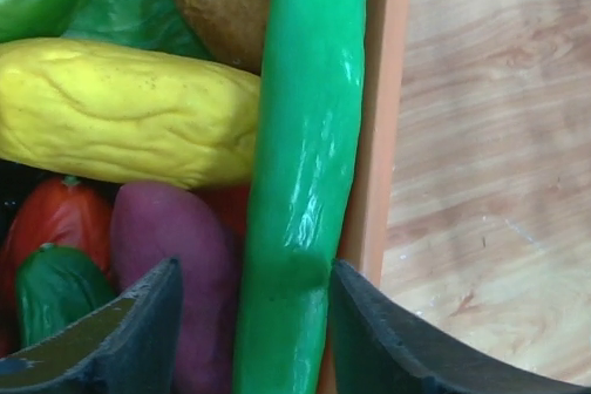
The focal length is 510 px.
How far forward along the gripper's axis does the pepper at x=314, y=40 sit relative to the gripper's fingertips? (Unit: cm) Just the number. 5
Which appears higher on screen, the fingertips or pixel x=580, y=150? pixel x=580, y=150
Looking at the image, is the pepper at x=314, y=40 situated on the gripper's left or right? right
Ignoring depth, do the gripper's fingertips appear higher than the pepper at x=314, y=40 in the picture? no
